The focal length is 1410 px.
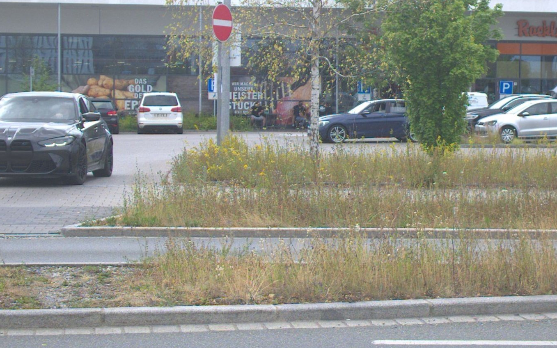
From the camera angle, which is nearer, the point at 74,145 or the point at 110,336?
the point at 110,336

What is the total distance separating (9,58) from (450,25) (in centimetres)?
4260

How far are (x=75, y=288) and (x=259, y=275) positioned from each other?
1.34 metres

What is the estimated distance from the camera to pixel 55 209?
1781 cm

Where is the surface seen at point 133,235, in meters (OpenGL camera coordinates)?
(-1.56, -0.66, -15.23)

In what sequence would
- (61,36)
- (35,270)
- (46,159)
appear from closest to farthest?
(35,270) → (46,159) → (61,36)

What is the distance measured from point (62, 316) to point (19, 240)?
6.15 m

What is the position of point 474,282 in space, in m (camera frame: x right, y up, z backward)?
(1.38, -0.76, -9.89)

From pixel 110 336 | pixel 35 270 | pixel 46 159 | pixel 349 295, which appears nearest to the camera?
pixel 110 336

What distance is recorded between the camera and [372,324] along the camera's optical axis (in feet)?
30.0

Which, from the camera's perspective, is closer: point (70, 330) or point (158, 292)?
point (70, 330)

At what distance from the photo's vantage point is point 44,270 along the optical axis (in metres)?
11.2

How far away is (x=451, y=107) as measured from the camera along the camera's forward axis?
1148 inches

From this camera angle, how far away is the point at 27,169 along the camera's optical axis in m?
20.9

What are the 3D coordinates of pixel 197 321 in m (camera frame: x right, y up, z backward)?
(-0.51, -0.92, -8.92)

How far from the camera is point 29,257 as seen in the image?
13036mm

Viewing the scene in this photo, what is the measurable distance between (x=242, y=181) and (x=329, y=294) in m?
7.96

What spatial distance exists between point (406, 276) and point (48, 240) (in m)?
6.09

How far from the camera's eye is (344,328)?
8.96m

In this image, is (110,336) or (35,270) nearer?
(110,336)

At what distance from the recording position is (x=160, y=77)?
225 ft

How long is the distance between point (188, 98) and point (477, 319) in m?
47.7

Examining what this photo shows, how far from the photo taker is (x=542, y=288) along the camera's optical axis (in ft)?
32.0
